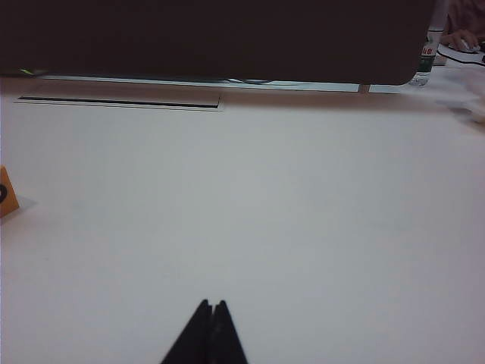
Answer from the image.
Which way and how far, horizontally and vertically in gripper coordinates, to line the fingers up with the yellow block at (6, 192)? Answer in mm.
Left by 238mm and down by 110mm.

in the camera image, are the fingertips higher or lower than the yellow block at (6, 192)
Lower.

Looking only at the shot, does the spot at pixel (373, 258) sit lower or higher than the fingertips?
Higher.

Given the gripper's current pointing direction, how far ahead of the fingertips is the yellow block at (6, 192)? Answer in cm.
About 22.4cm.

